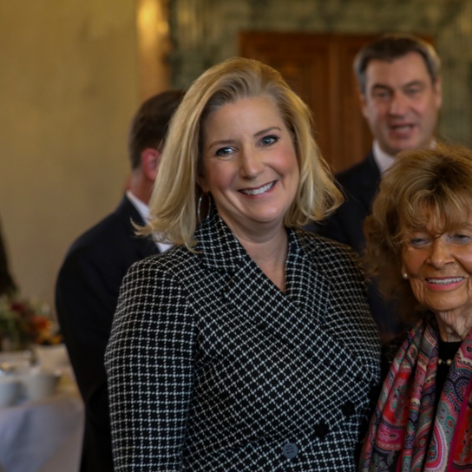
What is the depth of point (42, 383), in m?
3.666
